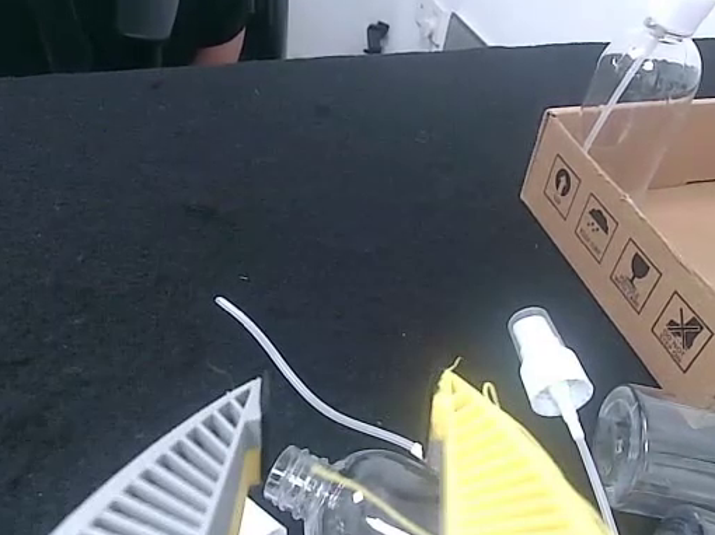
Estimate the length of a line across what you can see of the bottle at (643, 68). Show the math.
Real span ≈ 4.6 cm
Edge pixels: (604, 50), (696, 93)
Apparent span = √((696 - 604)² + (93 - 50)²) = 102 px
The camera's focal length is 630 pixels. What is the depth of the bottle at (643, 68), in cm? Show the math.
Depth = focal length × real span / apparent span = 630 × 4.6 / 102 = 28.4 cm
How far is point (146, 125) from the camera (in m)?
0.384
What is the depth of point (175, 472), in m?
0.093
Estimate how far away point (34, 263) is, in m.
0.295
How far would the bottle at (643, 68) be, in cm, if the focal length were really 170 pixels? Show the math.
Depth = focal length × real span / apparent span = 170 × 4.6 / 102 = 7.7 cm
